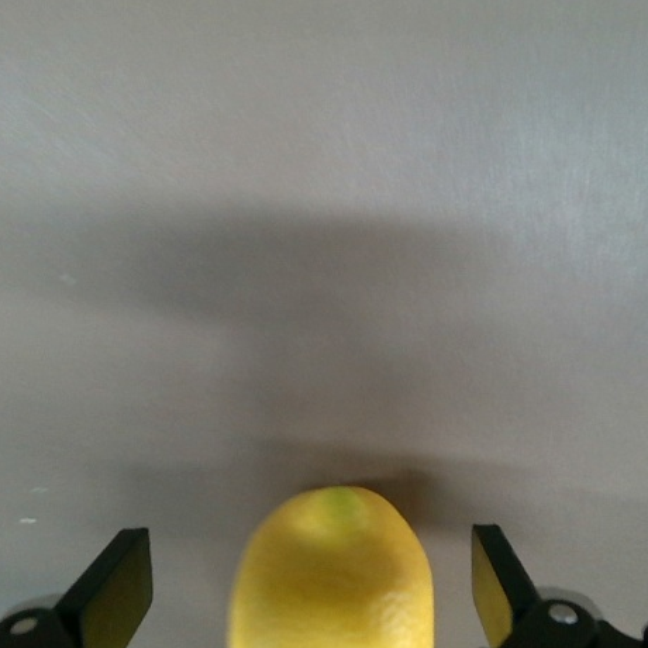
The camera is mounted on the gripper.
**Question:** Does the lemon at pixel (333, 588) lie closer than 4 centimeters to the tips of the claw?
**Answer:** Yes.

